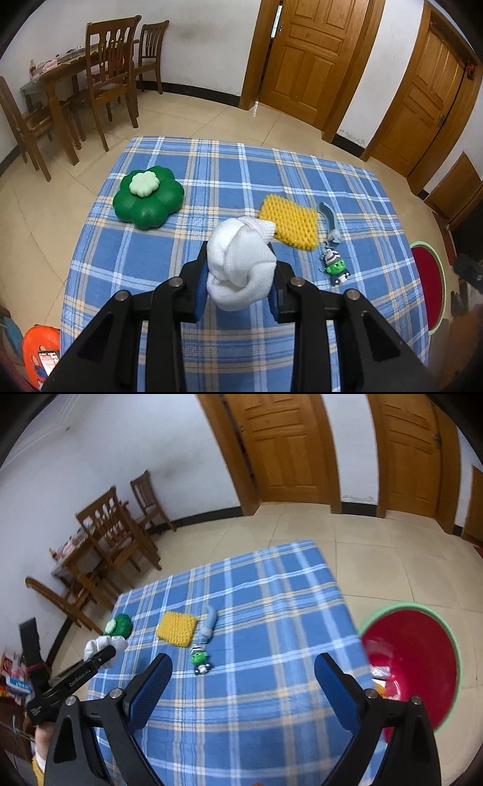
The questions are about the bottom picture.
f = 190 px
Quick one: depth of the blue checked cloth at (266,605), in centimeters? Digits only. 30.3
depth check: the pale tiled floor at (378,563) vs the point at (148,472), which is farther point at (148,472)
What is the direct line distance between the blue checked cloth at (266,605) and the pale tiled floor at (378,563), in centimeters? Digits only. 108.6
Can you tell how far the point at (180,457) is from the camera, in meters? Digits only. 1.369
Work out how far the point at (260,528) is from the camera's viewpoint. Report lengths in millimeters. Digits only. 1559
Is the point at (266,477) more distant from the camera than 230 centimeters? No.
